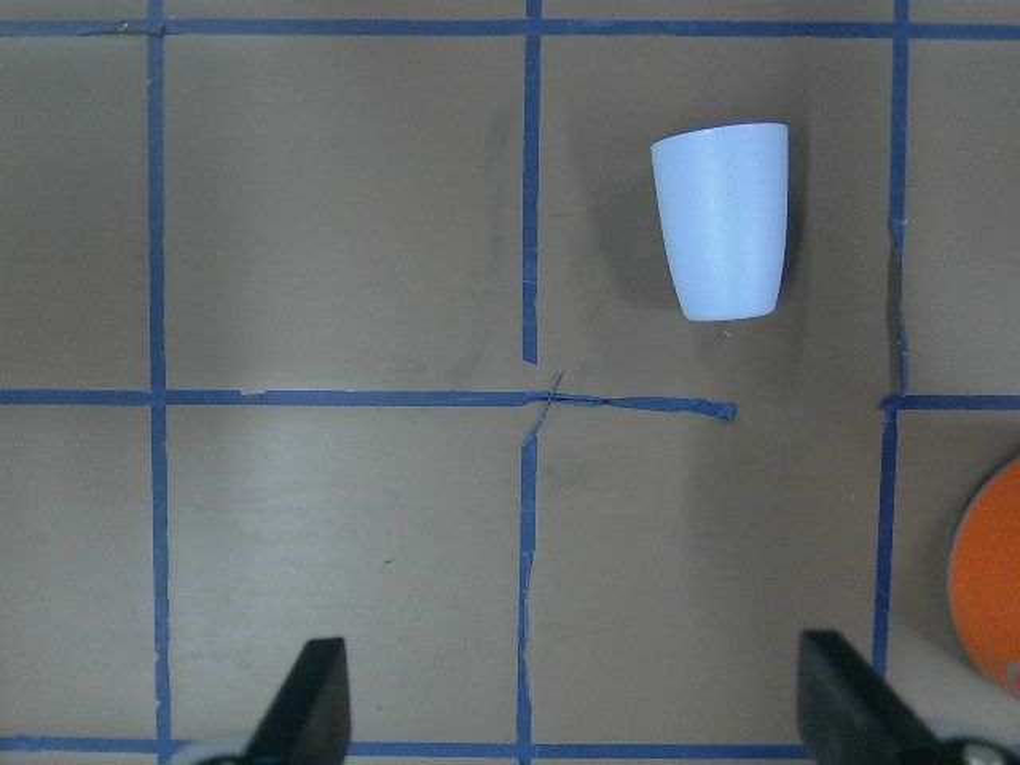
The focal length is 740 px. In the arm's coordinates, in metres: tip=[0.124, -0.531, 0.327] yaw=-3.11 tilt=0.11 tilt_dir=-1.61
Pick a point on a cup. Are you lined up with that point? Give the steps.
Cup: pixel (721, 176)
Going straight down, the gripper lands at: (533, 477)
Offset right in the picture ≈ 0.108 m
Offset up in the picture ≈ 0.174 m
Picture right, in the arm's axes = (cos(yaw), sin(yaw)) = (cos(-3.11), sin(-3.11)) = (-1.000, -0.032)
Picture up, in the arm's axes = (-sin(yaw), cos(yaw)) = (0.032, -1.000)
Move = offset right × picture right + offset up × picture up = 0.108 × (-1.000, -0.032) + 0.174 × (0.032, -1.000) = (-0.102, -0.177) m
New position = tip + move = (0.124, -0.531) + (-0.102, -0.177) = (0.022, -0.708) m
Length of the move = √((-0.102)² + (-0.177)²) = 0.204 m
Lined up (within 0.02 m)? 0.204 ≥ 0.02, so no
